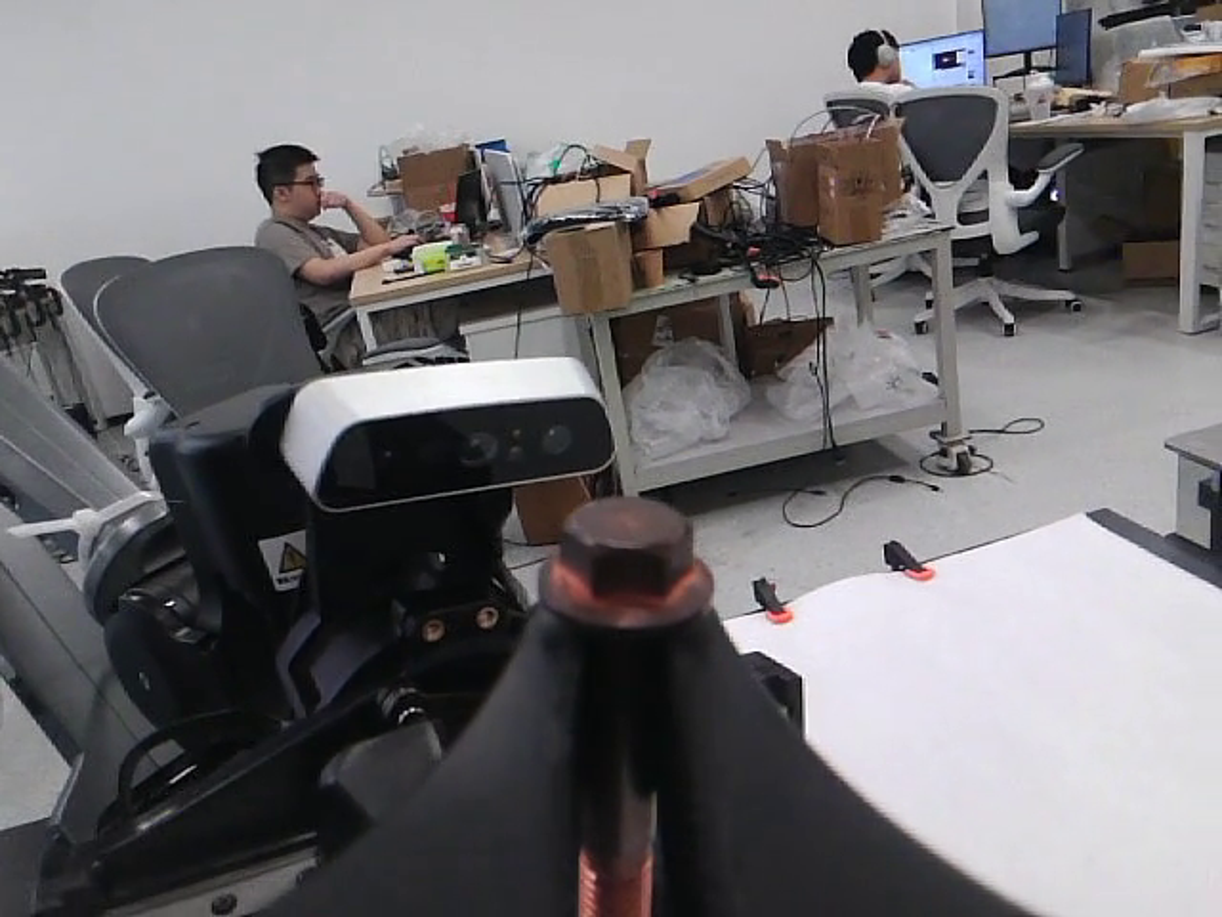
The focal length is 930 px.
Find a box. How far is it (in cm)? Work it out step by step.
Pixel: (592, 256)
Endpoints: (586, 226), (596, 310)
Apparent span = sqrt((596 - 586)**2 + (310 - 226)**2) = 85 px
Actual span ~ 19.7 cm
Distance = focal length * actual span / apparent span = 930 * 19.7 / 85 = 215.5 cm
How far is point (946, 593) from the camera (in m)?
0.741
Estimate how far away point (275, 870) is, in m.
0.170
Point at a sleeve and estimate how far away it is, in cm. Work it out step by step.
Pixel: (287, 239)
Endpoints: (262, 228), (304, 261)
Apparent span = sqrt((304 - 262)**2 + (261 - 228)**2) = 53 px
Actual span ~ 20.1 cm
Distance = focal length * actual span / apparent span = 930 * 20.1 / 53 = 352.7 cm
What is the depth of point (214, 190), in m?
3.772
